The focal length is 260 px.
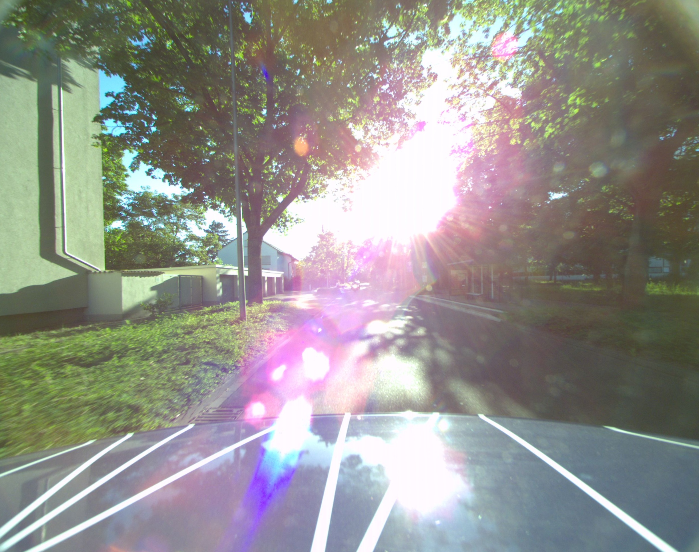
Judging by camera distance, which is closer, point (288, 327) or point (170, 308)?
point (288, 327)

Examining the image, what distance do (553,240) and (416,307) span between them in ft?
27.1

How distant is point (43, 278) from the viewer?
8615 mm

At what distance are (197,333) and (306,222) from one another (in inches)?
340

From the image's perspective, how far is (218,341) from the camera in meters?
4.57

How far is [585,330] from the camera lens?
6.16 metres

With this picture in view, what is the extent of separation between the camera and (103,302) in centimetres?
1001

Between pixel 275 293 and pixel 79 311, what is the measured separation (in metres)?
17.3

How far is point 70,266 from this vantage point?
31.0 feet

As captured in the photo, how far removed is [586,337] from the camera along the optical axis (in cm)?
613

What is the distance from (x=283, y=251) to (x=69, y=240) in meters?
35.2

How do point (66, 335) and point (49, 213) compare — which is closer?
point (66, 335)

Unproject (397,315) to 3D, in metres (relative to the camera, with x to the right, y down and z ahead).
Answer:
(2.39, 1.97, 12.84)

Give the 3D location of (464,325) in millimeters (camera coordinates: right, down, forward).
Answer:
(4406, 1898, 9928)

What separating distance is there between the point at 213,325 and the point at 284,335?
1.91 meters

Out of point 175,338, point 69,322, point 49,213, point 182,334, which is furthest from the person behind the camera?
point 69,322

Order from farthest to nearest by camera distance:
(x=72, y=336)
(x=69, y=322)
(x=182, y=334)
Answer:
(x=69, y=322) > (x=72, y=336) > (x=182, y=334)

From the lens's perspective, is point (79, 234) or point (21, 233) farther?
point (79, 234)

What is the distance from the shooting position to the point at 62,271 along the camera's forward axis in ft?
30.3

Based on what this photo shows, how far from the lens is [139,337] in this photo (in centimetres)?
489

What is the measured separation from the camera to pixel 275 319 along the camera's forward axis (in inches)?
307

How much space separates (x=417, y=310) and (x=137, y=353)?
13447 millimetres

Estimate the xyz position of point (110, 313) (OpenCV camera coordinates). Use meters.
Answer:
(-9.28, 1.45, 10.01)
